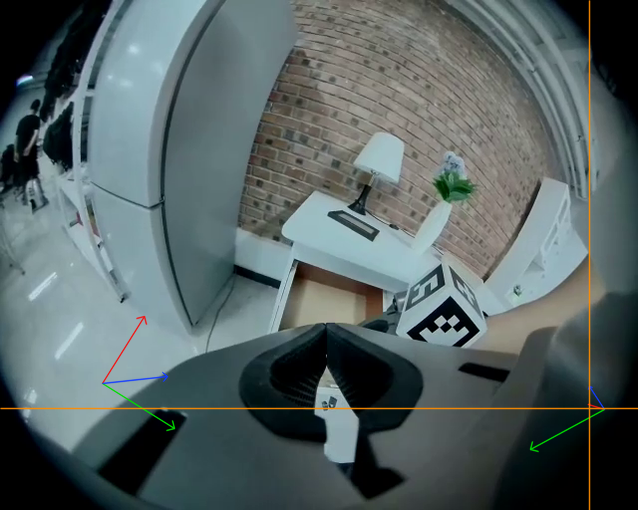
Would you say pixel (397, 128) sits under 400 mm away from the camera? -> no
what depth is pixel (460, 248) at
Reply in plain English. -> Somewhere near 954 mm.
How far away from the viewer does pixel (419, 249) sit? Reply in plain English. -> 514 mm, roughly.
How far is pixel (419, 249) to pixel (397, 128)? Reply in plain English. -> Just about 651 mm.
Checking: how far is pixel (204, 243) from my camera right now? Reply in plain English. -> Estimated at 566 mm.
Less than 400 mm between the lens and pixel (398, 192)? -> no
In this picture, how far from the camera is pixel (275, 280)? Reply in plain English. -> That's 1075 mm.
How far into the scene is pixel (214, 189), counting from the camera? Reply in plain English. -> Somewhere near 503 mm.
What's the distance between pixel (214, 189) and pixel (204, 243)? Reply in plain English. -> Roughly 237 mm in a straight line.
